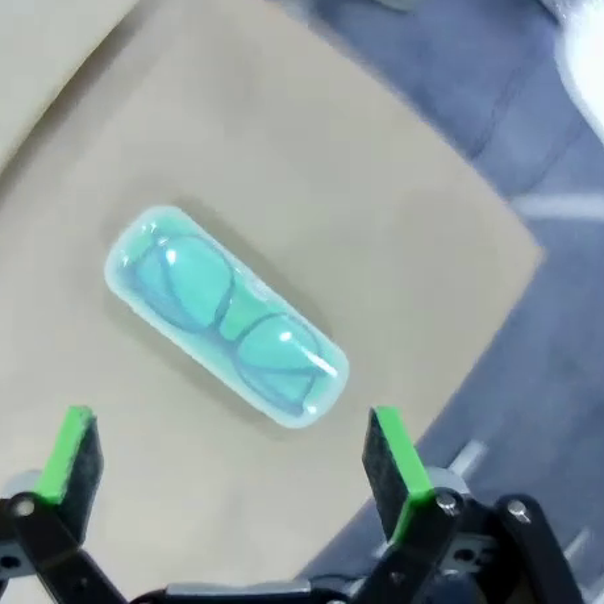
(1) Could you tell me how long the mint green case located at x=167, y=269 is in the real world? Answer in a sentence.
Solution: The true length of the mint green case located at x=167, y=269, not its pixel size, is 6.3 in.
